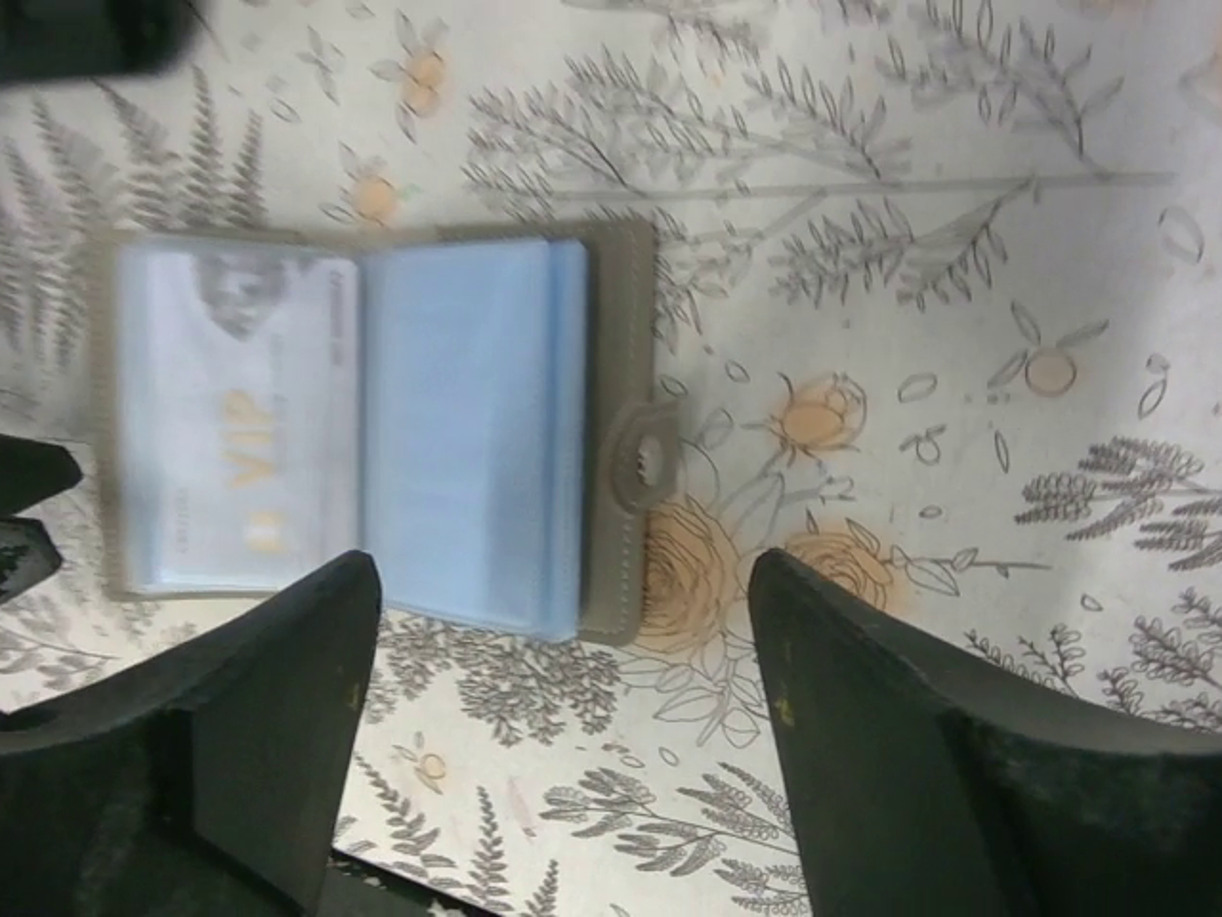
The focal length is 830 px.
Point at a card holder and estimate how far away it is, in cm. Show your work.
Pixel: (461, 577)
Endpoints: (427, 229), (438, 615)
Apparent size = √((438 - 427)² + (615 - 229)²) = 386 px
True size ≈ 10.2 cm
Depth = focal length · true size / apparent size = 830 · 10.2 / 386 = 21.9 cm
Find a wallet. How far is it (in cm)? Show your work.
Pixel: (365, 402)
Endpoints: (382, 237), (390, 604)
Apparent size = √((390 - 382)² + (604 - 237)²) = 367 px
True size ≈ 10.0 cm
Depth = focal length · true size / apparent size = 830 · 10.0 / 367 = 22.6 cm
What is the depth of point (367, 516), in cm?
22.3
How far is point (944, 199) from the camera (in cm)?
17.4
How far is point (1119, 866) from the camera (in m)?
0.054
